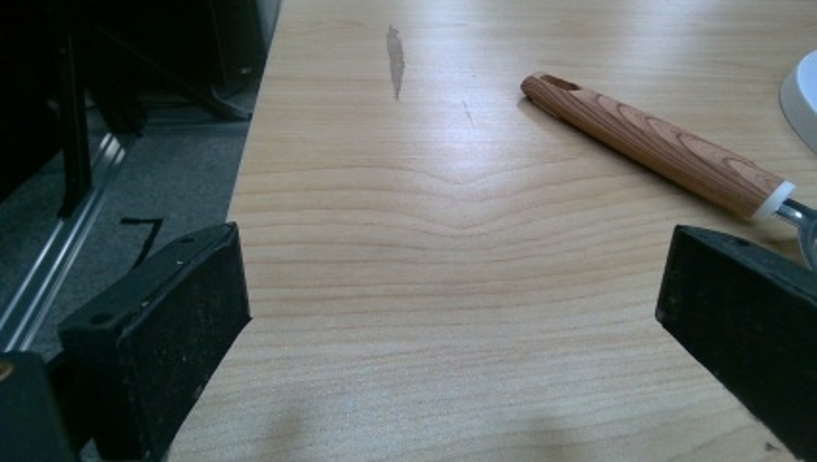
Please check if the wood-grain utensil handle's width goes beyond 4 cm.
No.
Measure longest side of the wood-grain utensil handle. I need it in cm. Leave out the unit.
12.1
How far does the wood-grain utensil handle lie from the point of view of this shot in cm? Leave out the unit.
16.4
